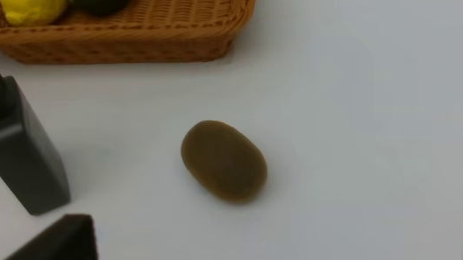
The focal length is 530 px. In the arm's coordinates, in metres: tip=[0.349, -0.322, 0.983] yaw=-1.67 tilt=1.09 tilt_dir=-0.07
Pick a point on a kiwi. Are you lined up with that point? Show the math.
Kiwi: pixel (224, 160)
Spot straight below the gripper: below the image
Gap right in the image ≈ -0.047 m
Gap up in the image ≈ 0.185 m
Image right, in the arm's axes = (cos(yaw), sin(yaw)) = (cos(-1.67), sin(-1.67)) = (-0.099, -0.995)
Image up, in the arm's axes = (-sin(yaw), cos(yaw)) = (0.995, -0.099)
Move = gap right · image right + gap up · image up = -0.047 · (-0.099, -0.995) + 0.185 · (0.995, -0.099) = (0.189, 0.028) m
Target = tip + move = (0.349, -0.322) + (0.189, 0.028) = (0.538, -0.294) m
Length of the move = √(0.189² + 0.028²) = 0.191 m
Lined up (within 0.02 m)? 0.191 ≥ 0.02, so no
